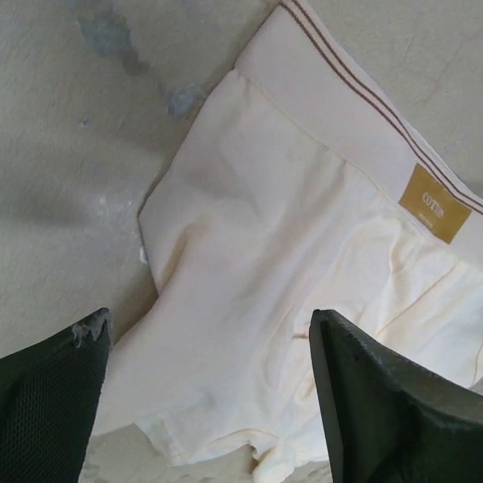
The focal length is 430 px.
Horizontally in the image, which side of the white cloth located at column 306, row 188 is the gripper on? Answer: left
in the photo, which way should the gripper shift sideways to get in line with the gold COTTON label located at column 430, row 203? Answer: right
